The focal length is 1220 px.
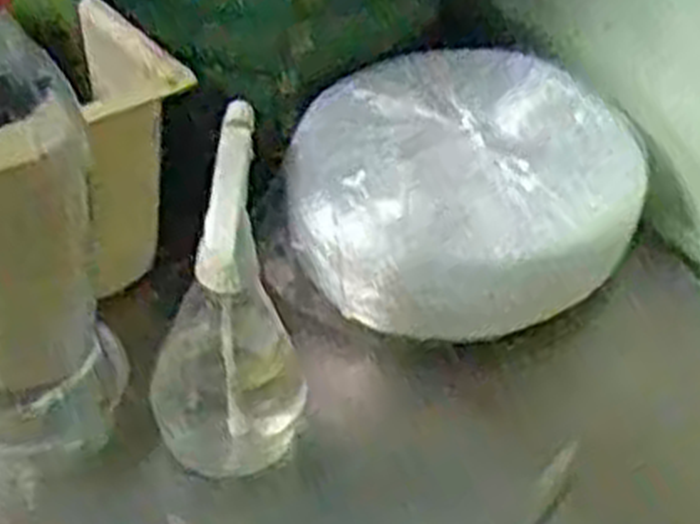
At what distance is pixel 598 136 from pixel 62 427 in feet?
1.300

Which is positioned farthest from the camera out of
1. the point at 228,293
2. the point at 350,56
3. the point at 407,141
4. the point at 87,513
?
the point at 350,56

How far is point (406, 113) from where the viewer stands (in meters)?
0.824

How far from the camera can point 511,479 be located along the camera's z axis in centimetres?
74.2

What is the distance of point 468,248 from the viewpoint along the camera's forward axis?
29.16 inches

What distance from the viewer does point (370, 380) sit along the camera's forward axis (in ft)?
2.518

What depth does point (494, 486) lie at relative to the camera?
2.424 ft

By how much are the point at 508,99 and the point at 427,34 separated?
0.272 feet

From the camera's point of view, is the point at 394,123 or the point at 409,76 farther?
the point at 409,76

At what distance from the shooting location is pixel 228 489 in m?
0.729

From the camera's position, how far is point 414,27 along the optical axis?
897 millimetres

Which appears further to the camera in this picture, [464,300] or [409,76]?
[409,76]

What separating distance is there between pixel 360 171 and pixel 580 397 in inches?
7.57

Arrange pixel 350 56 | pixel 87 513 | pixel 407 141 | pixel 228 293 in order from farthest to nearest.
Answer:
pixel 350 56 → pixel 407 141 → pixel 87 513 → pixel 228 293

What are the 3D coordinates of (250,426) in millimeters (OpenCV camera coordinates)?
(-57, 94, 693)

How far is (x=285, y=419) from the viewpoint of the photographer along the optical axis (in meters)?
0.695

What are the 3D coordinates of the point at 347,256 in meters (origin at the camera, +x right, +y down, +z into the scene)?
(-0.002, -0.003, 0.757)

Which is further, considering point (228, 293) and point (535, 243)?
point (535, 243)

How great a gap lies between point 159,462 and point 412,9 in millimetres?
379

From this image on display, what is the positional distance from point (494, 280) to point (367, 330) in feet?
0.279

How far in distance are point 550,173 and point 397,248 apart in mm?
121

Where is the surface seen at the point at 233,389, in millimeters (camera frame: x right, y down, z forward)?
(-65, 72, 681)

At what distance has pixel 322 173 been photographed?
2.494 ft
